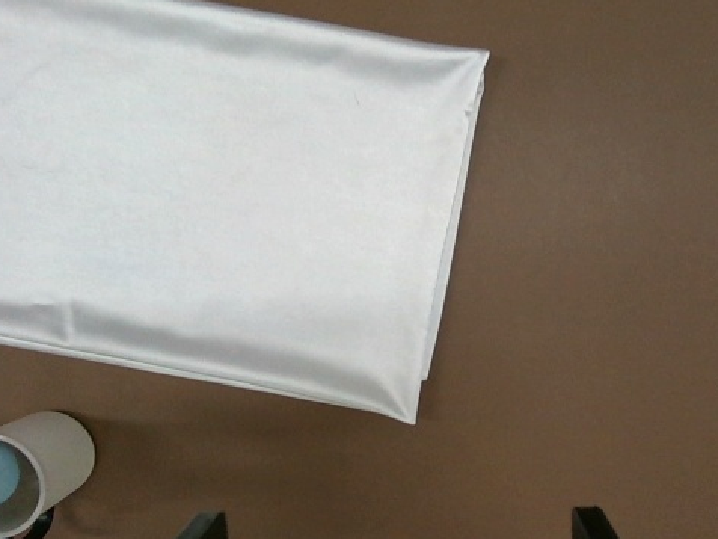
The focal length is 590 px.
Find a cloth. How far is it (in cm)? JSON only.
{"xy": [207, 192], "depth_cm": 55.0}
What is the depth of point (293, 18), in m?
0.532
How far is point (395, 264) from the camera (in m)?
0.553
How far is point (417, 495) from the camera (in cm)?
57.7
